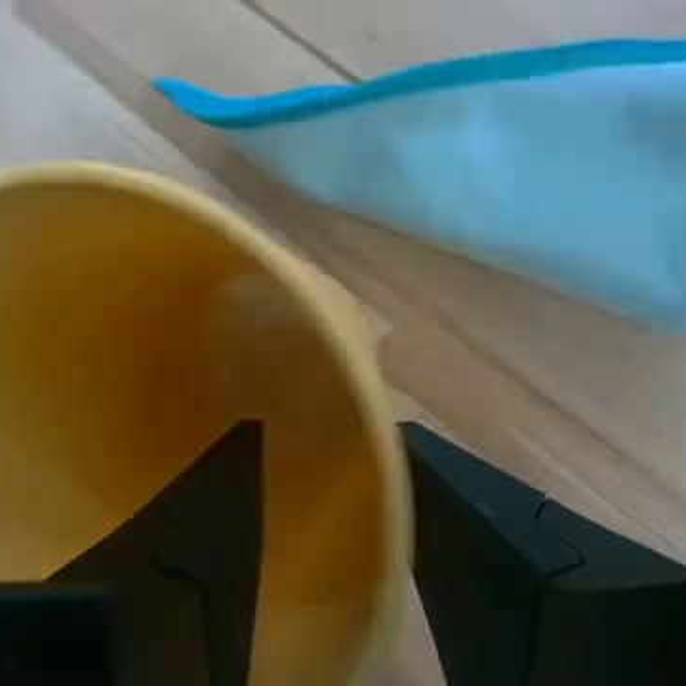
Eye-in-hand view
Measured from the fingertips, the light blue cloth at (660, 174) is 9.3 centimeters away.
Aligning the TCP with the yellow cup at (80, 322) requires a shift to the left.
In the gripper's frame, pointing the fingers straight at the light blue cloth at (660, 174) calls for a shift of 7.1 centimeters to the right and 4.3 centimeters up.
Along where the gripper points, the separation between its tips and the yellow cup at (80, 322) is 2.7 centimeters.
